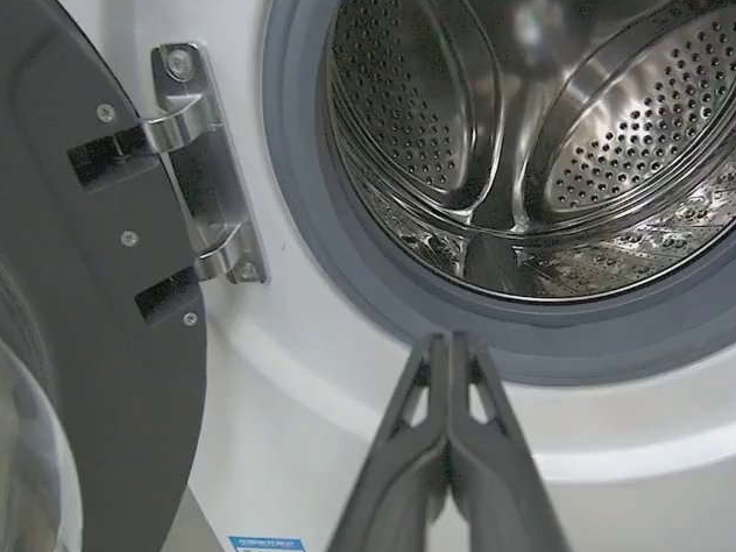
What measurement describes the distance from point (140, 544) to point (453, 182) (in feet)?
0.99

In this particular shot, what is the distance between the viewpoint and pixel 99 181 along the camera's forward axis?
28.2 centimetres

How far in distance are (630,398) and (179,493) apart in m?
0.30

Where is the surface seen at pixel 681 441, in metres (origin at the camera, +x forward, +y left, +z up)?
(0.379, -0.226, -0.121)

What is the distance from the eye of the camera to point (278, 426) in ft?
1.40

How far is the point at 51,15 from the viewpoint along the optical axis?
24.7 centimetres

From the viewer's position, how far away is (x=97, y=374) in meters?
0.29

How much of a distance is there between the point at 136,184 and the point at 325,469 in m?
0.26

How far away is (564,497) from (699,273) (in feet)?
0.65

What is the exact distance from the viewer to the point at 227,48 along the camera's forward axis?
0.31 m

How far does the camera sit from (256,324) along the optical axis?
398 mm

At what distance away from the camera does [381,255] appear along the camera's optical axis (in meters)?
0.39

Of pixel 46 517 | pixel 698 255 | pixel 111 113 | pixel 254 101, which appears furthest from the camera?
pixel 698 255

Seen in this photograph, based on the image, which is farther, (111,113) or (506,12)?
(506,12)

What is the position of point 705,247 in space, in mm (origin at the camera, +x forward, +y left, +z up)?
(373, -235, 21)

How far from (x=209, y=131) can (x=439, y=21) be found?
0.15 m

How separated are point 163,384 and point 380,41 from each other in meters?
0.24

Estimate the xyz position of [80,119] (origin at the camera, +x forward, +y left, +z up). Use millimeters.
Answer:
(264, 119, 65)

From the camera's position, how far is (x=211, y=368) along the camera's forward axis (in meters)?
0.41

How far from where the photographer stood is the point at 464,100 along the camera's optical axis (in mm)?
379

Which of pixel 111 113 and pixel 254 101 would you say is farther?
pixel 254 101

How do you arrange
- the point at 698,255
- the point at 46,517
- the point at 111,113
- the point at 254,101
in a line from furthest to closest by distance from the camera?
1. the point at 698,255
2. the point at 254,101
3. the point at 111,113
4. the point at 46,517
